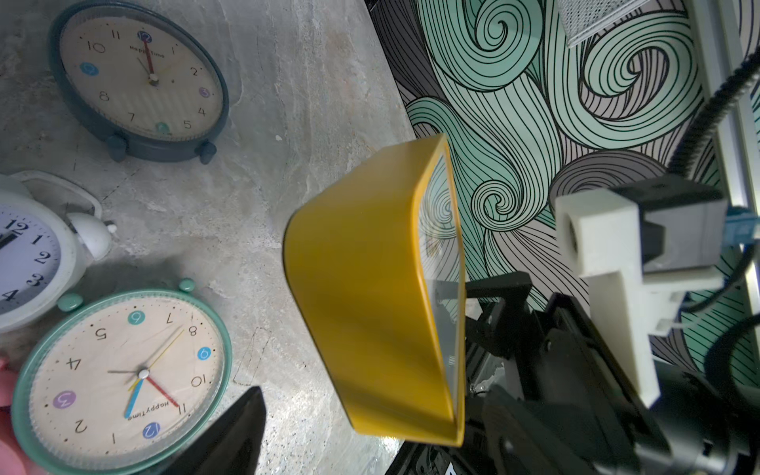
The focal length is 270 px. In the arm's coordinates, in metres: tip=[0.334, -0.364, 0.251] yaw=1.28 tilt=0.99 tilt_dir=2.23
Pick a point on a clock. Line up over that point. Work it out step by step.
Clock: at (138, 78)
Where the gripper would land: (226, 351)
Gap right in the picture ≈ -0.102 m
Gap up in the picture ≈ 0.225 m
Picture right, in the arm's axes = (cos(yaw), sin(yaw)) = (cos(1.28), sin(1.28)) = (0.287, 0.958)
Picture up, in the arm's axes = (-sin(yaw), cos(yaw)) = (-0.958, 0.287)
Move = gap right · picture right + gap up · picture up = -0.102 · (0.287, 0.958) + 0.225 · (-0.958, 0.287) = (-0.245, -0.033) m
Target = tip + move = (0.334, -0.364) + (-0.245, -0.033) = (0.089, -0.397) m
Distance to move = √((-0.245)² + (-0.033)²) = 0.247 m
Lined up before moving (within 0.02 m)? 0.247 ≥ 0.02, so no
